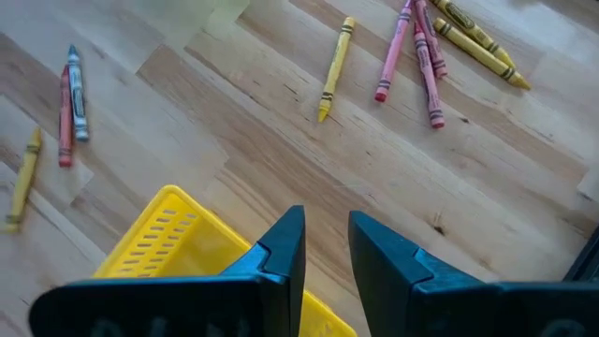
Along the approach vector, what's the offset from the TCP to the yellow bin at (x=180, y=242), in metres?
approx. 0.109 metres
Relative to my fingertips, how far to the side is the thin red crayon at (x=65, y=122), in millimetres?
left: 222 millimetres
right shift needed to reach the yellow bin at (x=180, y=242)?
no
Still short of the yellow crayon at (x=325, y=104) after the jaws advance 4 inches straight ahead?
yes
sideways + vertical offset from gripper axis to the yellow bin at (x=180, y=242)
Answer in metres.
left: 0.110 metres / down: 0.084 metres
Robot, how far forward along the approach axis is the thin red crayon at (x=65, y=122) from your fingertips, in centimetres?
approx. 16.6 centimetres
